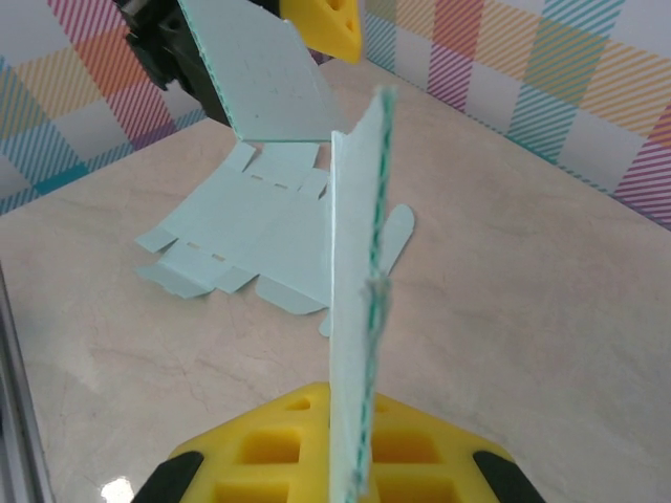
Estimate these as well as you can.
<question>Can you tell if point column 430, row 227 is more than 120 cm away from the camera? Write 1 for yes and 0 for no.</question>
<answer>0</answer>
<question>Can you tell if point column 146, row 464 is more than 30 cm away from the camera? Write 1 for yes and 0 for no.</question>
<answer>1</answer>
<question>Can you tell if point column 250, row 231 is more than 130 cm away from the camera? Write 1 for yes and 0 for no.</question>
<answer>0</answer>
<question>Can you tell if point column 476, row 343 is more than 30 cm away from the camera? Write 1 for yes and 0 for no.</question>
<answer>1</answer>
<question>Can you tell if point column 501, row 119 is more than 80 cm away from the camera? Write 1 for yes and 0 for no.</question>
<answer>0</answer>
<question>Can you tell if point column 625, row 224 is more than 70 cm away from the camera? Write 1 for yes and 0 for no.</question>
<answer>0</answer>
